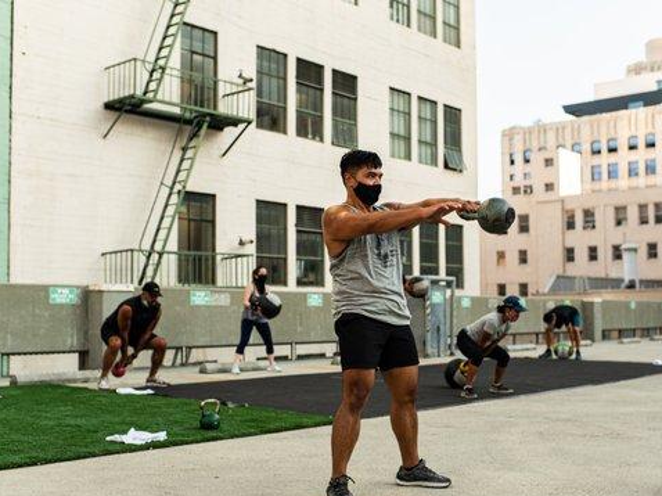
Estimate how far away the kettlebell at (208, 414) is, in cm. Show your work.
Endpoints: (210, 398), (210, 430)
Real size ≈ 31.3 cm
Apparent size = 430 − 398 = 32 px
Focal length ≈ 830 px
Depth = focal length × real size ÷ apparent size = 830 × 31.3 ÷ 32 = 811.8 cm
